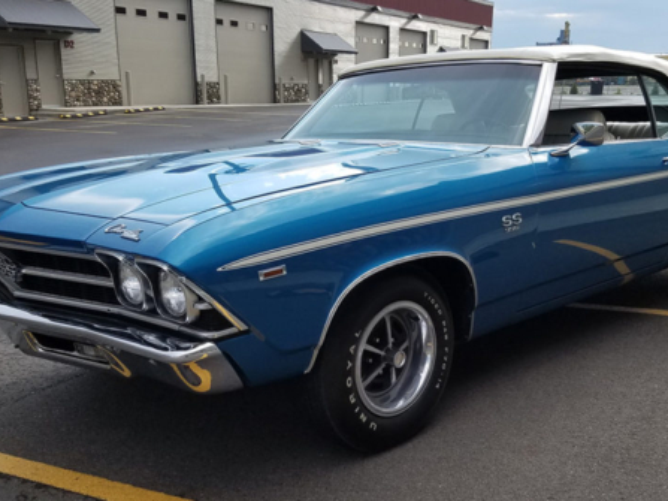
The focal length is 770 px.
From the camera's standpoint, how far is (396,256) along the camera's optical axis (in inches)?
111

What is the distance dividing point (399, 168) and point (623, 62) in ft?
6.54

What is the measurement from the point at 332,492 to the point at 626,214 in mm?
2142

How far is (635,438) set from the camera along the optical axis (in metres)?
3.07

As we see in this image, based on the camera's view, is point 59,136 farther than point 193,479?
Yes

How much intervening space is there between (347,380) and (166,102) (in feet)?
99.5

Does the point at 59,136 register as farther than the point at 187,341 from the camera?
Yes

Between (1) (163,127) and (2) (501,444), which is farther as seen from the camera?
(1) (163,127)

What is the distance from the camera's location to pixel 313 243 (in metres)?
2.56

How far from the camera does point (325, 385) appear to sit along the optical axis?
2715 mm

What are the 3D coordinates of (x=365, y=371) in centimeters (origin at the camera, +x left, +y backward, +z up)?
(-12, -302, -48)

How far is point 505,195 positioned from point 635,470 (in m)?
1.19

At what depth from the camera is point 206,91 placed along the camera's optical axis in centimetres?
3309

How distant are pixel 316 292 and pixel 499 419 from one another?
3.89 feet

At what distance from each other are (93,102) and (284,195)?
2722cm

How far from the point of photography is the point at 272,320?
8.20 ft

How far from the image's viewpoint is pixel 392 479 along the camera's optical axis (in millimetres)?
2798

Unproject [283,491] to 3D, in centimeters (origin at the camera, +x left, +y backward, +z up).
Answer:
(18, -274, -85)

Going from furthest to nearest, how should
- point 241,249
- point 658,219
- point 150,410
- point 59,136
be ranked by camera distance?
point 59,136 → point 658,219 → point 150,410 → point 241,249

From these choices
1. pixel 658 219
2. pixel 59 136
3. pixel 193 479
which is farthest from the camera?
pixel 59 136

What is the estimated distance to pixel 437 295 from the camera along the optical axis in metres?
3.04

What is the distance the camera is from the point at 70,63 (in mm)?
26957

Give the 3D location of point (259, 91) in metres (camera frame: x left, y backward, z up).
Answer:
(3.54, -36.79, 7.52)
